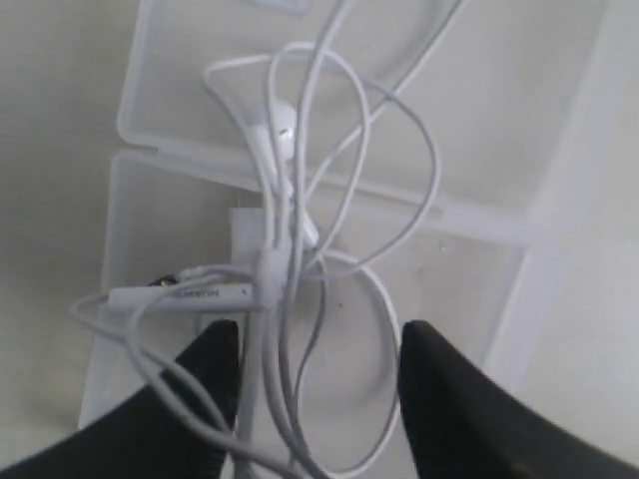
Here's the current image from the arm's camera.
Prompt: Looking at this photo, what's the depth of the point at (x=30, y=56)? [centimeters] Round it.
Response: 13 cm

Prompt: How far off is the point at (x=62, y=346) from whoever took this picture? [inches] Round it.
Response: 6 in

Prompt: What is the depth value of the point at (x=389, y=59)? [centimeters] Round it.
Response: 13 cm

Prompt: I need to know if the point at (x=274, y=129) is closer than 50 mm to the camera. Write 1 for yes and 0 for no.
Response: 0

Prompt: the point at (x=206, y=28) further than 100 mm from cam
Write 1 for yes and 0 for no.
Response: 1

